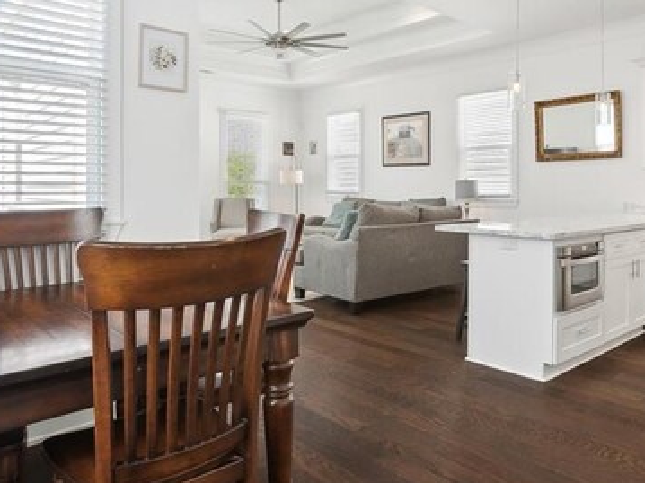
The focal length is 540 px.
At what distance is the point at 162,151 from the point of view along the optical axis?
2950 mm

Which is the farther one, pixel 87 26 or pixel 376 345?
pixel 376 345

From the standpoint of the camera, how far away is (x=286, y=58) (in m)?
8.24

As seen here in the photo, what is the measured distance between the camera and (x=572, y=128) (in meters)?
5.78

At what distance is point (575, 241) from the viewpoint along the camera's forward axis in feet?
10.7

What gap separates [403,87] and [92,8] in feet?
18.5

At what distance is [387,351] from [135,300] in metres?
2.87

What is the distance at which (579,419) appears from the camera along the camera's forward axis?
8.79 feet

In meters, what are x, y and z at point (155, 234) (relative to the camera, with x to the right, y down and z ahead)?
(-0.86, -0.05, 2.97)

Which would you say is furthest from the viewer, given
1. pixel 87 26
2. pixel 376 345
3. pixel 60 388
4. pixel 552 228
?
pixel 376 345

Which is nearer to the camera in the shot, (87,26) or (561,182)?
(87,26)

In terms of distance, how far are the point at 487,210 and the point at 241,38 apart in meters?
3.98

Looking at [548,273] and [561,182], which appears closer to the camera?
[548,273]

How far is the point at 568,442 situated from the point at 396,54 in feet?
18.5

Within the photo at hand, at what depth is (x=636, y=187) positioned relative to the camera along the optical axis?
210 inches

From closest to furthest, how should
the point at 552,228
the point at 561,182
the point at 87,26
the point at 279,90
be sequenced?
1. the point at 87,26
2. the point at 552,228
3. the point at 561,182
4. the point at 279,90

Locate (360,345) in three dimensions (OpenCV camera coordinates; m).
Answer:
(0.29, 0.74, 3.98)

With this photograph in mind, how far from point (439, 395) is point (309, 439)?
0.83m

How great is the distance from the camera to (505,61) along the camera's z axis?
644cm

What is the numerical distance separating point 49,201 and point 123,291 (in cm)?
178

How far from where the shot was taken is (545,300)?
3.15 metres

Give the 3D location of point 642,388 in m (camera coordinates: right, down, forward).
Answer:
(1.83, 0.84, 3.03)

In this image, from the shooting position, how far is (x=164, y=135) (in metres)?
2.95
